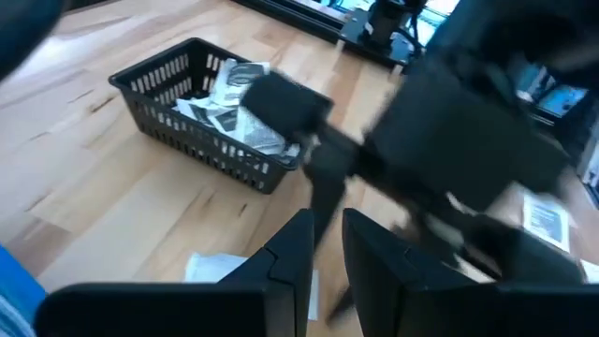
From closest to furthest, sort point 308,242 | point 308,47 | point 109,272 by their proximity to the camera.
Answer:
point 308,242 < point 109,272 < point 308,47

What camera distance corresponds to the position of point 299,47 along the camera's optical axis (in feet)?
1.633

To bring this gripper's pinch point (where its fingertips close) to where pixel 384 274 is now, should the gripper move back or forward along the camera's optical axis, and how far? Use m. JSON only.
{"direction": "back", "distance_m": 0.042}

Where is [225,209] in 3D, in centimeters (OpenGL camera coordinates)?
(-6.1, -3.0, -24.3)

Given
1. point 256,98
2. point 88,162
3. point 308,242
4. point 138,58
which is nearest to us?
point 308,242

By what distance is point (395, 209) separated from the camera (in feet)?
0.979

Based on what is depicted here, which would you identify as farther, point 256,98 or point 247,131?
point 247,131

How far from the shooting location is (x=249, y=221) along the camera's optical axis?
0.794ft

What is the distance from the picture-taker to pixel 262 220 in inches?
9.69

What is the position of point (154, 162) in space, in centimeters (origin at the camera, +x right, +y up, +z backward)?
(-12.4, 0.8, -25.5)

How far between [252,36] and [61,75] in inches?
10.51

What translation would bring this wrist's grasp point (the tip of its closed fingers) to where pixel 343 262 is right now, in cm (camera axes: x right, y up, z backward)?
(2.3, -5.3, -13.1)

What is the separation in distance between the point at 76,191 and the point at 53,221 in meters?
0.026

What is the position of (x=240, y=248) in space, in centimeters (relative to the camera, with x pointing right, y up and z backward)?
(-4.5, -5.7, -22.4)

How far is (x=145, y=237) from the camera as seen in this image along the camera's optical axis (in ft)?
0.685

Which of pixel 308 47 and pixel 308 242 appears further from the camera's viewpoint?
pixel 308 47

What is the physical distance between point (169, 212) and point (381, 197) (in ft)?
0.638

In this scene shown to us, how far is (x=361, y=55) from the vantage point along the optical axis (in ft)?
1.775

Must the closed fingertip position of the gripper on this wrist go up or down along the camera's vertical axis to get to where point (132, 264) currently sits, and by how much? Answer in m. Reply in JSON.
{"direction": "down", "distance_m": 0.041}

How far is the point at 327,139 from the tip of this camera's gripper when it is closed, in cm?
6.7

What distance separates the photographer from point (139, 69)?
0.251 metres

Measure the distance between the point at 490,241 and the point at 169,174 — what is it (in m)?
0.230

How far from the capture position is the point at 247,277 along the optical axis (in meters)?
0.060

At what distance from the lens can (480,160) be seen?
107 mm

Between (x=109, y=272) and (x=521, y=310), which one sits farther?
(x=109, y=272)

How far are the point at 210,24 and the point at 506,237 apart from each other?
472 mm

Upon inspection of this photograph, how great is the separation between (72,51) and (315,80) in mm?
290
